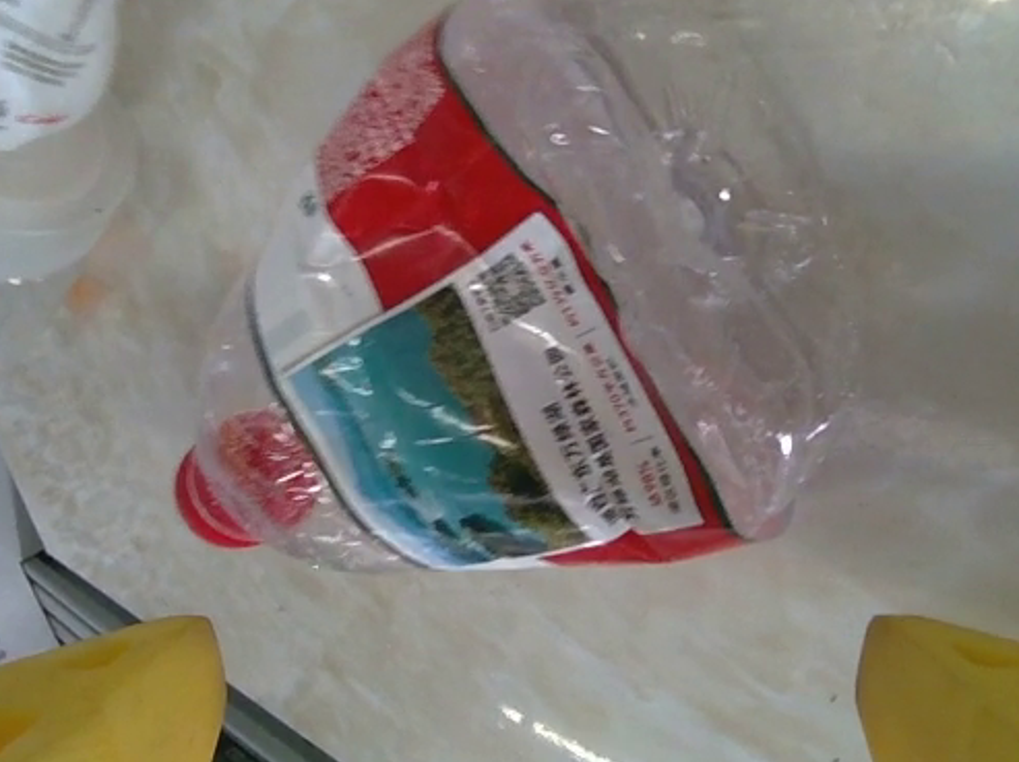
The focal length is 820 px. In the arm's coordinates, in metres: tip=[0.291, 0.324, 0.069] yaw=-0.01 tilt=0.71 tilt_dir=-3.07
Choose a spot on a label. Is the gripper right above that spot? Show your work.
Label: at (517, 403)
Going straight down, the gripper lands at: (674, 526)
Offset right in the picture ≈ -0.026 m
Offset up in the picture ≈ 0.011 m
Picture right, in the arm's axes = (cos(yaw), sin(yaw)) = (cos(-0.01), sin(-0.01)) = (1.000, -0.010)
Picture up, in the arm's axes = (-sin(yaw), cos(yaw)) = (0.010, 1.000)
Move = offset right × picture right + offset up × picture up = -0.026 × (1.000, -0.010) + 0.011 × (0.010, 1.000) = (-0.026, 0.011) m
New position = tip + move = (0.291, 0.324) + (-0.026, 0.011) = (0.265, 0.335) m
Distance to move = √((-0.026)² + 0.011²) = 0.028 m
Lined up (within 0.02 m)? 0.028 ≥ 0.02, so no
